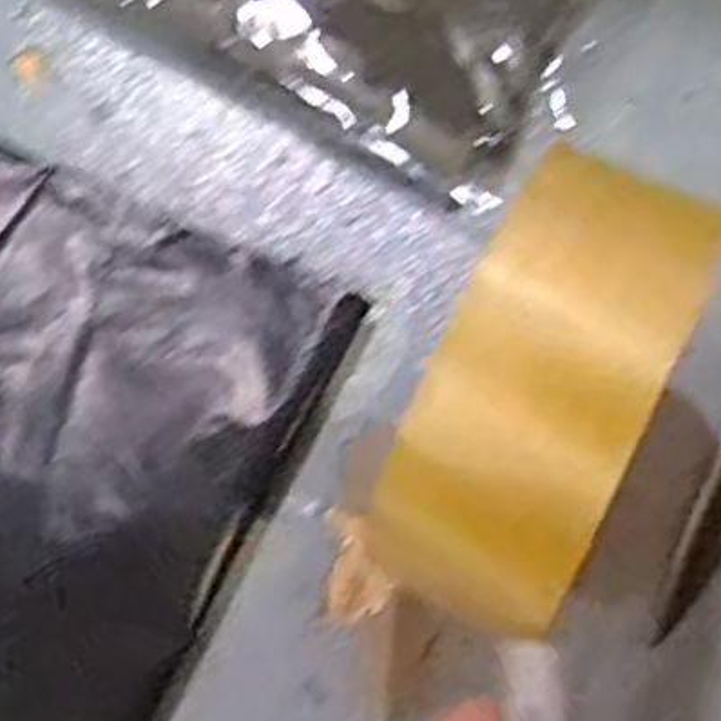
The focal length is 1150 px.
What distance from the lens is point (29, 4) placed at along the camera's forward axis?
44.5cm

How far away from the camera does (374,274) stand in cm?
39.3

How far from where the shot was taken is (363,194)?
406mm

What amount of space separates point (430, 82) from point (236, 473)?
0.519 feet

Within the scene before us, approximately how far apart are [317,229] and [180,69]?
86 mm

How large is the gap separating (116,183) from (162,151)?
0.020 meters

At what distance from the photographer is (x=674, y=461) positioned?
0.378m

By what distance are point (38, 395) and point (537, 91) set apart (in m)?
0.207

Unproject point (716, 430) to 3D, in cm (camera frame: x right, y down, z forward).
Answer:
(11.5, 2.2, 37.9)

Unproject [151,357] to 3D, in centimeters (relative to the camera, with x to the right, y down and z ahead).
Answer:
(-7.0, -0.1, 38.4)

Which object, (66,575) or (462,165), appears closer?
(66,575)

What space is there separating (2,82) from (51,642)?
0.212 metres

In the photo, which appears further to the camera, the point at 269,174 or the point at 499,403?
the point at 269,174

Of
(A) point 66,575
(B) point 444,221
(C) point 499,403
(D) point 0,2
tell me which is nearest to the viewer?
(C) point 499,403

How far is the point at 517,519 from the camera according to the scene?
0.896 feet

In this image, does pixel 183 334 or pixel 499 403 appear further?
pixel 183 334

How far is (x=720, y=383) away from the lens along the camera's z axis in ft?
1.255

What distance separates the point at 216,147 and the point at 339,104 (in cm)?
4.8

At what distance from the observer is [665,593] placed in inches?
14.32

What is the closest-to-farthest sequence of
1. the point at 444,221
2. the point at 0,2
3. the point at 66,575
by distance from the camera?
the point at 66,575
the point at 444,221
the point at 0,2

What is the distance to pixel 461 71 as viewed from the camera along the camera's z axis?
416 millimetres

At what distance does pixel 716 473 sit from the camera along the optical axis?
0.375 m

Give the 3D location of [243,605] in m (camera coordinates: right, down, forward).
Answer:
(-0.036, 0.075, 0.368)
